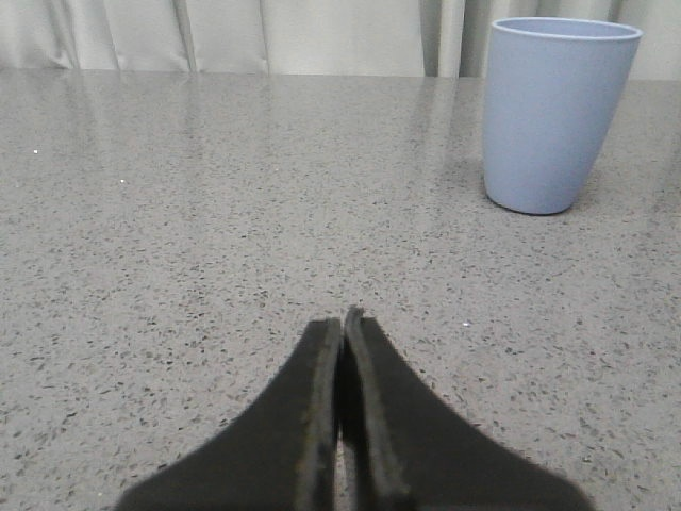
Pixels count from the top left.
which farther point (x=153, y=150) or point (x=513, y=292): point (x=153, y=150)
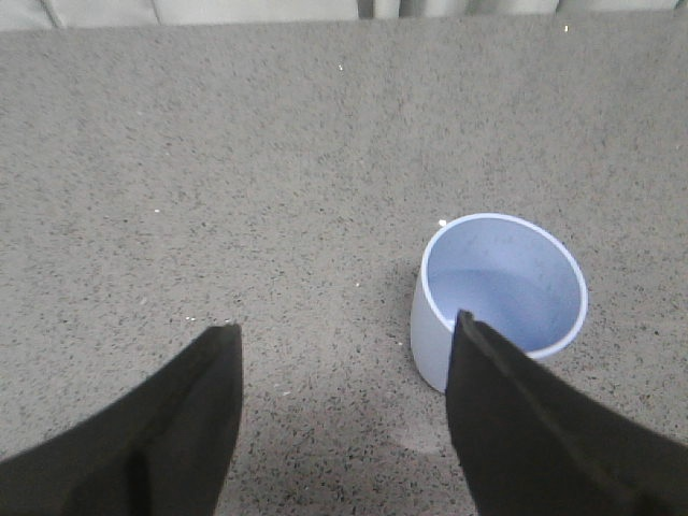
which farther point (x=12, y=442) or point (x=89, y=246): point (x=89, y=246)
